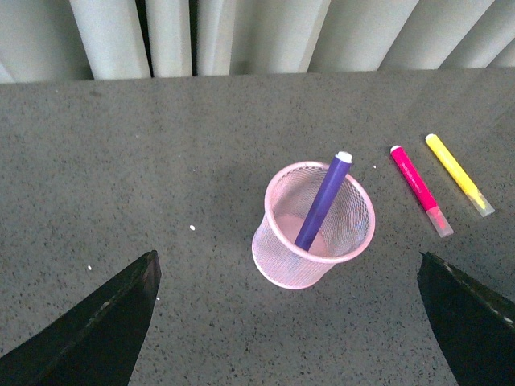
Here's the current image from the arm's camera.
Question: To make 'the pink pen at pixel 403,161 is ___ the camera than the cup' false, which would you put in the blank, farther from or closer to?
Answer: closer to

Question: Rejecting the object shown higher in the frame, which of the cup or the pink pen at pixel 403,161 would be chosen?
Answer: the cup

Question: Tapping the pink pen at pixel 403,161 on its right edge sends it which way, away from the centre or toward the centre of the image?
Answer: toward the centre

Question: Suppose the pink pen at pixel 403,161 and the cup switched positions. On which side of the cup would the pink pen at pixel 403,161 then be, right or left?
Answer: left

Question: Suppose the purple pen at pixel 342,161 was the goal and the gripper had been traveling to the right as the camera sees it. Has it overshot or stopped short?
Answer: stopped short

